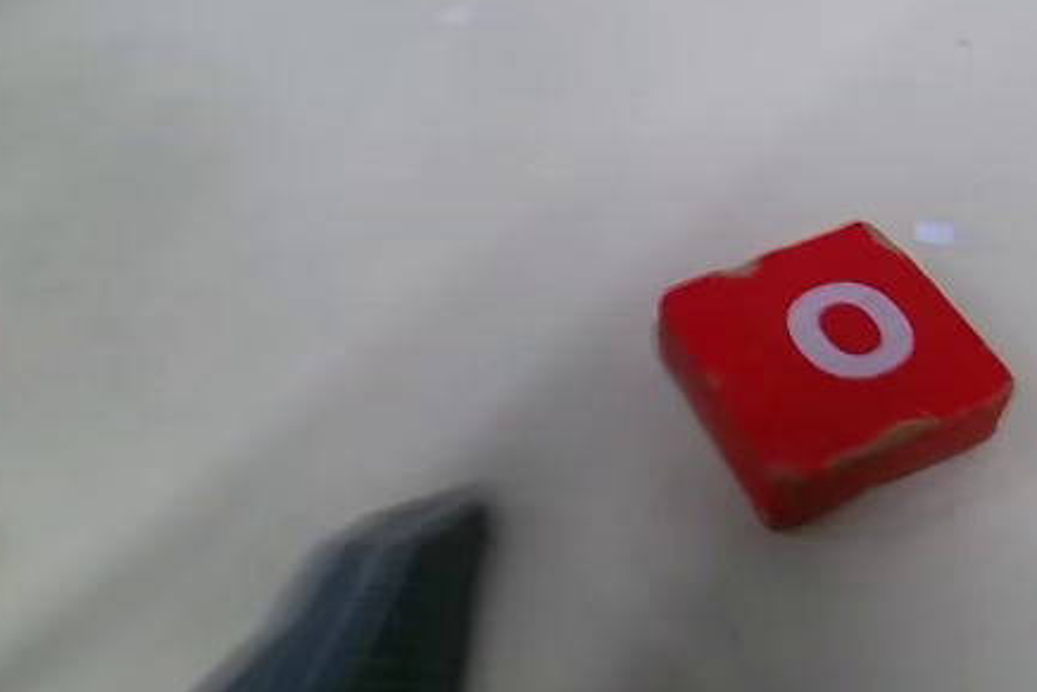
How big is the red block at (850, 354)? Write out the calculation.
True size: about 3.3 cm
Endpoints: (703, 421), (952, 308)
Size in the image = sqrt((952 - 703)^2 + (421 - 308)^2) = 273 px
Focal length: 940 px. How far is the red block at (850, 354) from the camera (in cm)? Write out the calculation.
Depth = focal length * true size / size in the image = 940 * 3.3 / 273 = 11.4 cm
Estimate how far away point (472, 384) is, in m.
0.12
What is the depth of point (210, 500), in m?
0.11
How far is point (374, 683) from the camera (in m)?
0.07
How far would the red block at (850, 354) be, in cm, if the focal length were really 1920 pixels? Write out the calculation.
Depth = focal length * true size / size in the image = 1920 * 3.3 / 273 = 23.2 cm
